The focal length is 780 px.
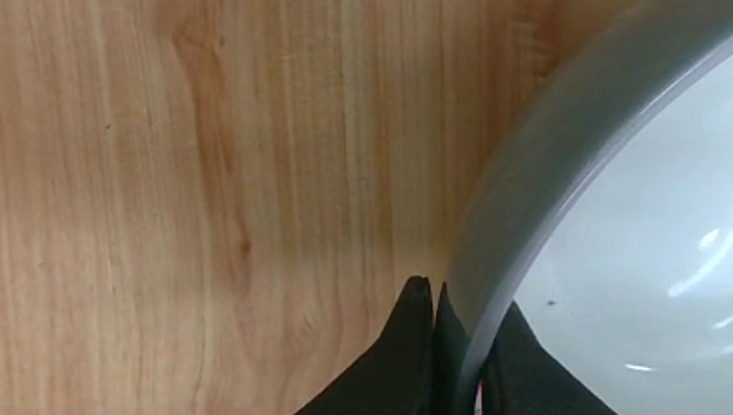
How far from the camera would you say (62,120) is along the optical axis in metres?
0.153

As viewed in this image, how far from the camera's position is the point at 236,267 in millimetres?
170

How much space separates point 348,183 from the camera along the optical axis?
0.552 feet

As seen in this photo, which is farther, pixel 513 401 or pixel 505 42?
pixel 505 42

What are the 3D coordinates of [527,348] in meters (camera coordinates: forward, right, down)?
(0.105, 0.022, 0.019)

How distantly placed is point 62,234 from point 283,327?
4.9cm

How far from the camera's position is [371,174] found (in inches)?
6.64

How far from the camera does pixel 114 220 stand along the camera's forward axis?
0.530ft

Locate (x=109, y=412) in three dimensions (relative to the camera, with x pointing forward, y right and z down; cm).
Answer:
(17.6, -5.5, 4.4)

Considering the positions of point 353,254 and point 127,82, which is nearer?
point 127,82

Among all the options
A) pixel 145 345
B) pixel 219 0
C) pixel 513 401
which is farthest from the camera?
pixel 145 345

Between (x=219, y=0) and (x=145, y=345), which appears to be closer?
(x=219, y=0)

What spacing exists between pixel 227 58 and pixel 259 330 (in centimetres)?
6.0

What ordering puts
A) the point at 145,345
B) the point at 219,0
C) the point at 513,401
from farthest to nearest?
the point at 145,345 → the point at 219,0 → the point at 513,401

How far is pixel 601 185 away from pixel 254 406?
93 mm

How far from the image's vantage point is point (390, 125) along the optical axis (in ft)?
0.543

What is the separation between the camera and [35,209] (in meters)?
0.158

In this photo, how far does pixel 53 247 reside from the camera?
0.161 meters

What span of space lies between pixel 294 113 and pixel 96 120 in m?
0.037

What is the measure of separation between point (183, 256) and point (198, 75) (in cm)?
3.8

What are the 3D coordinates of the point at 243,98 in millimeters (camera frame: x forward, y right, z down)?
(158, -24, -21)

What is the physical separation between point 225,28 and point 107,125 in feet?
0.095

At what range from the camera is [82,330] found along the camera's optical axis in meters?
0.168
